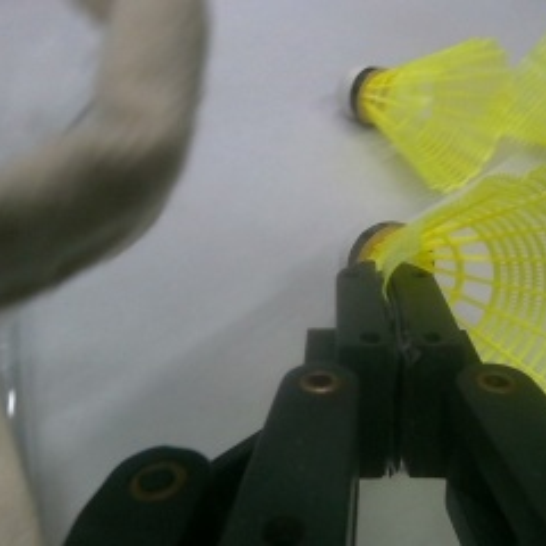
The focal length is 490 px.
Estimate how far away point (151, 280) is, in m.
0.18
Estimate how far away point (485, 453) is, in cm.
6.1
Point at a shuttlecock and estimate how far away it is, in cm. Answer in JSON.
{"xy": [433, 101], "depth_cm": 23.2}
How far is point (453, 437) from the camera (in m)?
0.07
